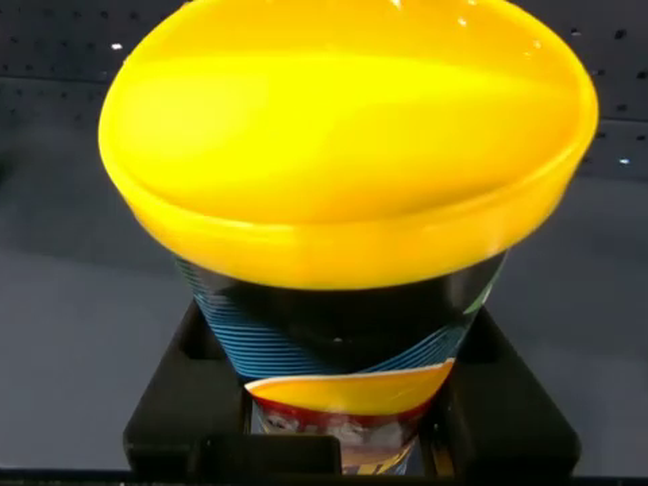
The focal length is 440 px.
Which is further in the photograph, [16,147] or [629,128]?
[16,147]

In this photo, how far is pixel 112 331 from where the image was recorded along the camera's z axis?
27.2 cm

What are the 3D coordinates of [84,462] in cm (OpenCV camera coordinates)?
(-12.4, 11.4, 22.1)

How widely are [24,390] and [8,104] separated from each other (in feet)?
0.99

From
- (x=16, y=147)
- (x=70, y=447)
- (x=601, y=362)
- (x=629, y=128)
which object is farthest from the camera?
(x=16, y=147)

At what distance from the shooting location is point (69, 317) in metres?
0.28

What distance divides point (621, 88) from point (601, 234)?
0.10 metres

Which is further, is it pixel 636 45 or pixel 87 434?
pixel 636 45

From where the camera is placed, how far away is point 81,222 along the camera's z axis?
33.5 cm

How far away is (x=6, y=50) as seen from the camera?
0.36 m

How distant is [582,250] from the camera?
1.048 ft

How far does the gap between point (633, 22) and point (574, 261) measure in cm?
14.8

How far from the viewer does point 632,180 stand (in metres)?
0.36

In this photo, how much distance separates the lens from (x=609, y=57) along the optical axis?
0.29 meters

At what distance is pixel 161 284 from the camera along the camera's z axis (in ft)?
0.97

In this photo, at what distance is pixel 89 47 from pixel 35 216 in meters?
0.14

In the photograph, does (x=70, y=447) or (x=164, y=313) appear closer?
(x=70, y=447)

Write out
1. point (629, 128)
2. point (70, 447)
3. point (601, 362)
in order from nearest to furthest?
point (70, 447)
point (601, 362)
point (629, 128)

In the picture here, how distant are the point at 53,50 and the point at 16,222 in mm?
148

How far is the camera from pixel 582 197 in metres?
0.35

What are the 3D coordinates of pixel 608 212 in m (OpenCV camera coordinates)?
(0.208, -0.022, 0.341)

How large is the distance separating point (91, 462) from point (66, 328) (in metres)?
0.09

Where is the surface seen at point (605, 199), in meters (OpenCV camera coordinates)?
(0.211, -0.033, 0.350)
